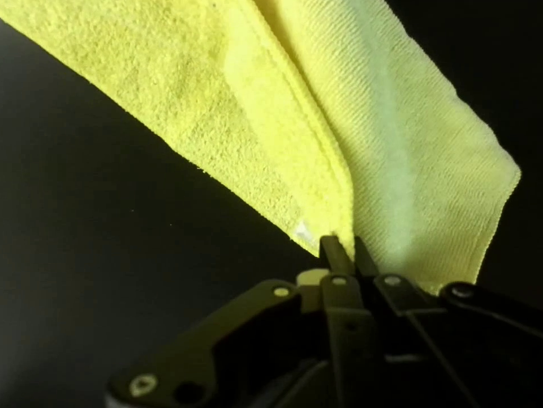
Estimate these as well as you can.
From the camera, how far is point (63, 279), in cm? Roughly 34.5 centimeters.
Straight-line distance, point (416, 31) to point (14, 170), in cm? Approximately 28.4 centimeters.
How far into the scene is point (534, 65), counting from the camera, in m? Maybe 0.220 meters.
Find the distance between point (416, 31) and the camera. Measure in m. I'd estimate 0.218 meters.
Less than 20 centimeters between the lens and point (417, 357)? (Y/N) Y
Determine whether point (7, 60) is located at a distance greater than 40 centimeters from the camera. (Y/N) N
